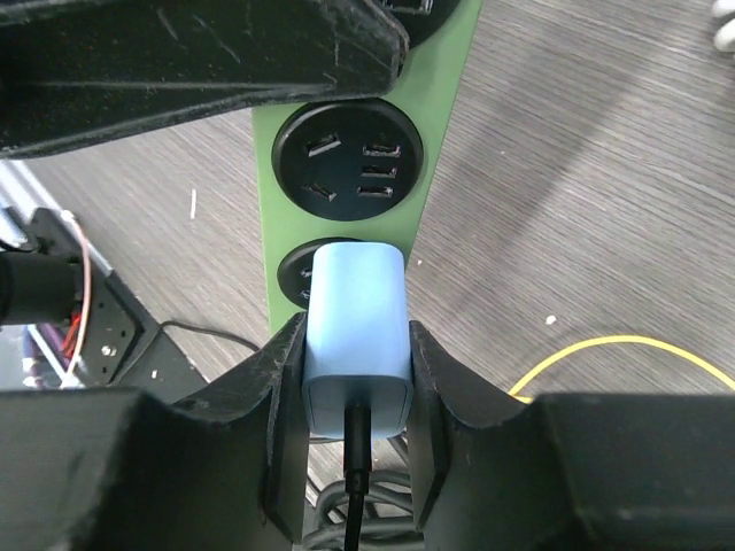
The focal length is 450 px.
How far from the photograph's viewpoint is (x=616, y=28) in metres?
0.23

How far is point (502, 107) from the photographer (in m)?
0.25

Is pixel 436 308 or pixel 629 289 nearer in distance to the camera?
pixel 629 289

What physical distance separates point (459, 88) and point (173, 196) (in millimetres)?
246

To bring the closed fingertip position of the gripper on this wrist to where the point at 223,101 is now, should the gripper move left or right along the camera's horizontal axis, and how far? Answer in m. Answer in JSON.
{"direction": "left", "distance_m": 0.026}

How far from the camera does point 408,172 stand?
4.53 inches

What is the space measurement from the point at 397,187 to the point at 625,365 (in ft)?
0.56

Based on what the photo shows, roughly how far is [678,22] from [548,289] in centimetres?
14.4

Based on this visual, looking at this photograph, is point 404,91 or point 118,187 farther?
point 118,187

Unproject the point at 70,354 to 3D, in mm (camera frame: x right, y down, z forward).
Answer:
(-276, 73, 411)

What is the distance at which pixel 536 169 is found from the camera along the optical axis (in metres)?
0.24

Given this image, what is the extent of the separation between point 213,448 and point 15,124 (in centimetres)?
7.0

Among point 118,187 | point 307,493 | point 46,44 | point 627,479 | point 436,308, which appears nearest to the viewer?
point 627,479

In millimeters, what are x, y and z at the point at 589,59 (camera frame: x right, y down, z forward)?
(116, -113, 234)

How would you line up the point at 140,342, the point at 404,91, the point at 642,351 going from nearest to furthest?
the point at 404,91, the point at 642,351, the point at 140,342

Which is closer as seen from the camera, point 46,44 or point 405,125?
point 46,44

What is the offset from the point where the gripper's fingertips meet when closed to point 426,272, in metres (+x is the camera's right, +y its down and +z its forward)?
(0.037, -0.019, 0.120)

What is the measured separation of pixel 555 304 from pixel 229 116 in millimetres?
274

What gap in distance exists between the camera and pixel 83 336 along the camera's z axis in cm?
40.4

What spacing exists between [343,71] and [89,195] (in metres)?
0.43

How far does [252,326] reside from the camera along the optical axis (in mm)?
328

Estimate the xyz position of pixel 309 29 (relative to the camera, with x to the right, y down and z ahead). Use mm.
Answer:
(-11, -43, 79)

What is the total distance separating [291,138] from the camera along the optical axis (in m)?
0.10

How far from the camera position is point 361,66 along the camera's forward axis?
0.283 feet

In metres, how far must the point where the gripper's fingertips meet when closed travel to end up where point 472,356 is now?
0.12

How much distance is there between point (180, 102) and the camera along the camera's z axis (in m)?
0.09

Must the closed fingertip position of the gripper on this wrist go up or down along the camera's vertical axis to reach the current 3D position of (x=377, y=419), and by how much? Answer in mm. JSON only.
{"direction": "down", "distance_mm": 21}
